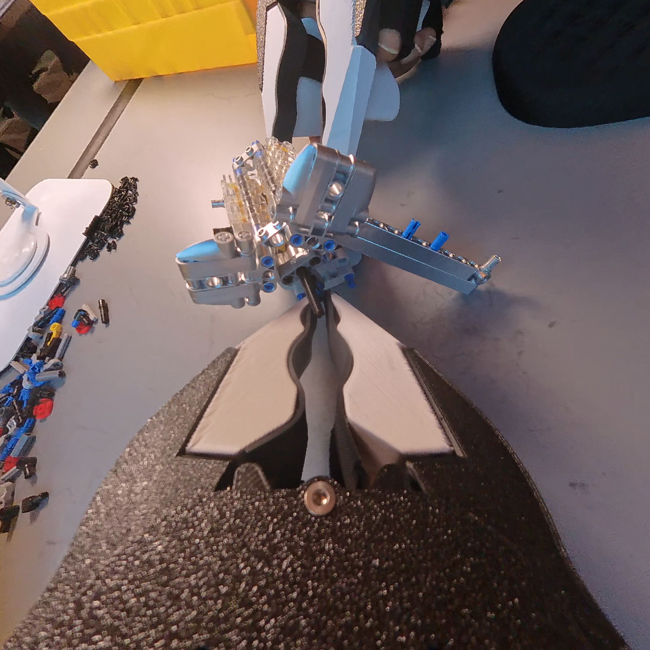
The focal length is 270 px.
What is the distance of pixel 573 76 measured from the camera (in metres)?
0.16

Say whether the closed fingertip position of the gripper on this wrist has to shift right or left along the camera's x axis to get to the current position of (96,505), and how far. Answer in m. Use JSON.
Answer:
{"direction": "left", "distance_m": 0.129}

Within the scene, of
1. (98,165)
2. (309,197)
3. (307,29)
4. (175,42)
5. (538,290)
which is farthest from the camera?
(98,165)

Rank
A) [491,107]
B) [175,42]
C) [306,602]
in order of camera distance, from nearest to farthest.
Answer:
[306,602], [491,107], [175,42]

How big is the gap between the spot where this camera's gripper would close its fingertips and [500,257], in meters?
0.10

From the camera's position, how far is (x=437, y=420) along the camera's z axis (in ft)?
0.23

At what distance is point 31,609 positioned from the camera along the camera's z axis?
6.04 inches

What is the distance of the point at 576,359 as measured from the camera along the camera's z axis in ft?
0.43

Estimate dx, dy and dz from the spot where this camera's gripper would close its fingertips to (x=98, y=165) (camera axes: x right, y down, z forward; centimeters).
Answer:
(-27.4, -17.9, 17.7)

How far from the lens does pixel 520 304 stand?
0.15 m

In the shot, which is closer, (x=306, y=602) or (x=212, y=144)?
(x=306, y=602)

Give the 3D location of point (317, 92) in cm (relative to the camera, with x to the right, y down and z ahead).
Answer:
(-0.6, -16.4, 19.3)

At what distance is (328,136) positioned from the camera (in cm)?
15.2

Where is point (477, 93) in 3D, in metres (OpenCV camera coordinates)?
(0.113, -0.171, 0.201)

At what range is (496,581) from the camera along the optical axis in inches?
1.66

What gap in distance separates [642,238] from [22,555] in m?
0.42

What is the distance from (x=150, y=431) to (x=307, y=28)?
0.24 meters

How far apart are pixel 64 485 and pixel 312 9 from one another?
353 millimetres

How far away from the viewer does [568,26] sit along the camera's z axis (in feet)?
0.57

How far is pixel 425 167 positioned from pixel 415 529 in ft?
0.70

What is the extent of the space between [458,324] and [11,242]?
18.30 inches

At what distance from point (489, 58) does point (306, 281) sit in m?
0.24

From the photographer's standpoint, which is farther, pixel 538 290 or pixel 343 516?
pixel 538 290

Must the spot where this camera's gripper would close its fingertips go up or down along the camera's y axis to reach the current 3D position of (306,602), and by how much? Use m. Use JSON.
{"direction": "down", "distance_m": 0.055}

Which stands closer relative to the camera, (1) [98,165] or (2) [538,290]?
(2) [538,290]

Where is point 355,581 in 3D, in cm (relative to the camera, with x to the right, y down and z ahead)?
(0.5, 4.0, 4.2)

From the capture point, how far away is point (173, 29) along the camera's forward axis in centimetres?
28.9
